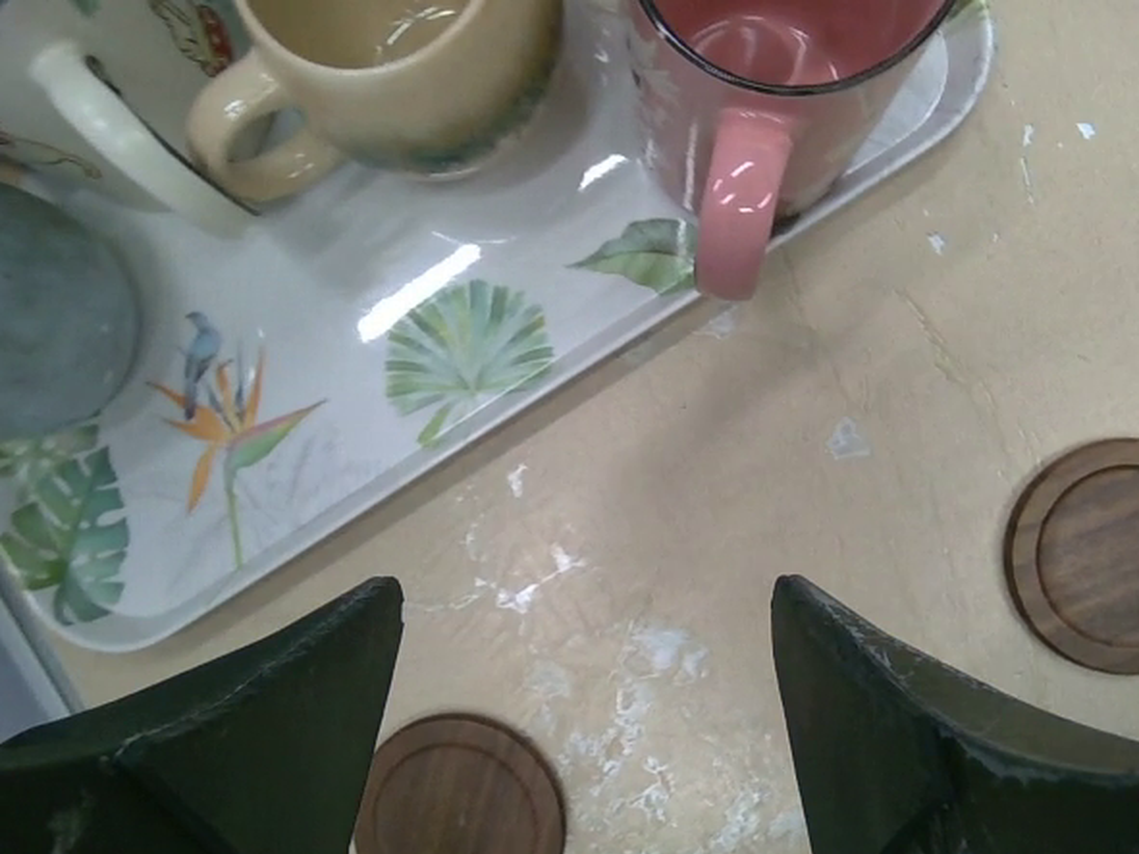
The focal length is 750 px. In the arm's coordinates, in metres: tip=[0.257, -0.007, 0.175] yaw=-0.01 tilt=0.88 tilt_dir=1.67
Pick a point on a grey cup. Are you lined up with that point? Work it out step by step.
Grey cup: pixel (70, 319)
Where the gripper would land if lowered vertically: (650, 548)
Gap right in the picture ≈ -0.204 m
Gap up in the picture ≈ 0.084 m
Picture right, in the arm's axes = (cos(yaw), sin(yaw)) = (cos(-0.01), sin(-0.01)) = (1.000, -0.010)
Picture up, in the arm's axes = (-sin(yaw), cos(yaw)) = (0.010, 1.000)
Move = gap right * picture right + gap up * picture up = -0.204 * (1.000, -0.010) + 0.084 * (0.010, 1.000) = (-0.203, 0.086) m
Goal = tip + move = (0.257, -0.007) + (-0.203, 0.086) = (0.054, 0.079) m
Distance to move = sqrt((-0.203)^2 + 0.086^2) = 0.220 m
Lined up (within 0.02 m)? 0.220 >= 0.02, so no
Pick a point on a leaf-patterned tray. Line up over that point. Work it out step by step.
Leaf-patterned tray: pixel (336, 347)
Where the gripper would land if lowered vertically: (650, 548)
Gap right in the picture ≈ -0.129 m
Gap up in the picture ≈ 0.083 m
Picture right, in the arm's axes = (cos(yaw), sin(yaw)) = (cos(-0.01), sin(-0.01)) = (1.000, -0.010)
Picture up, in the arm's axes = (-sin(yaw), cos(yaw)) = (0.010, 1.000)
Move = gap right * picture right + gap up * picture up = -0.129 * (1.000, -0.010) + 0.083 * (0.010, 1.000) = (-0.128, 0.084) m
Goal = tip + move = (0.257, -0.007) + (-0.128, 0.084) = (0.129, 0.077) m
Distance to move = sqrt((-0.128)^2 + 0.084^2) = 0.153 m
Lined up already (within 0.02 m)? 0.153 >= 0.02, so no
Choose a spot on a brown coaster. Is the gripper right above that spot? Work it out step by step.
Brown coaster: pixel (1120, 577)
Where the gripper would land if lowered vertically: (650, 548)
Gap right in the picture ≈ 0.180 m
Gap up in the picture ≈ -0.009 m
Picture right, in the arm's axes = (cos(yaw), sin(yaw)) = (cos(-0.01), sin(-0.01)) = (1.000, -0.010)
Picture up, in the arm's axes = (-sin(yaw), cos(yaw)) = (0.010, 1.000)
Move = gap right * picture right + gap up * picture up = 0.180 * (1.000, -0.010) + (-0.009) * (0.010, 1.000) = (0.180, -0.011) m
Goal = tip + move = (0.257, -0.007) + (0.180, -0.011) = (0.437, -0.018) m
Distance to move = sqrt(0.180^2 + (-0.011)^2) = 0.180 m
Lined up (within 0.02 m)? 0.180 >= 0.02, so no
